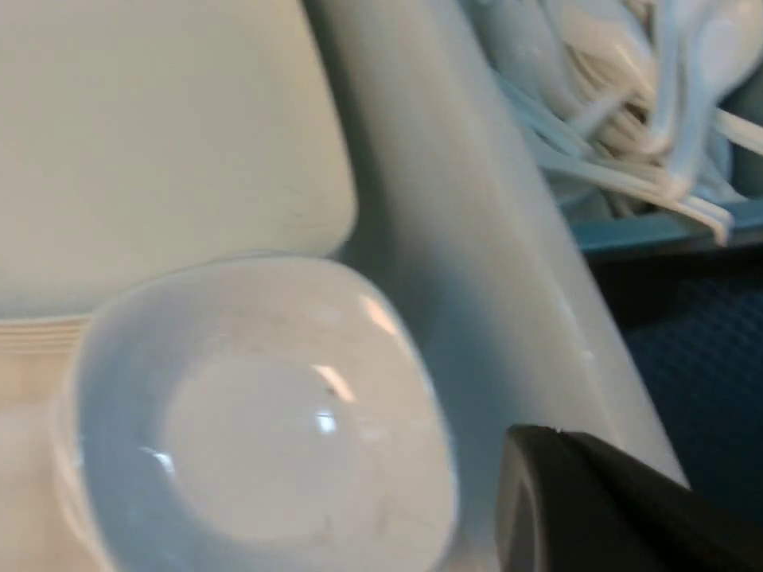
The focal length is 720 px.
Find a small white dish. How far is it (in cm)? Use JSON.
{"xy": [253, 435], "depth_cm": 26.1}
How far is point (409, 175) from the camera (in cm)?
35.3
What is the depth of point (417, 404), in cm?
24.9
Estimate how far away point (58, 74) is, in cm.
37.0
